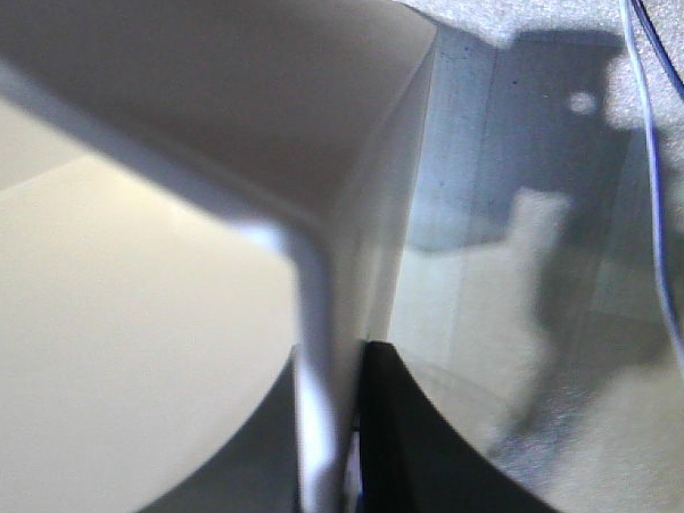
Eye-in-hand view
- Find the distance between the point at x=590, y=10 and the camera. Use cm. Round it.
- Maybe 52 centimeters.
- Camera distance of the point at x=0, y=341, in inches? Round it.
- About 11 inches from the camera.
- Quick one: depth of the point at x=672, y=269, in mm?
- The point at x=672, y=269 sits about 582 millimeters away.
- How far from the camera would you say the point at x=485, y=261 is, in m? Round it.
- The camera is 0.63 meters from the point at x=485, y=261.
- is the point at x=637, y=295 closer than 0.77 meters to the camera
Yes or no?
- yes
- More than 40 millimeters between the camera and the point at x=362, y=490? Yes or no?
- yes
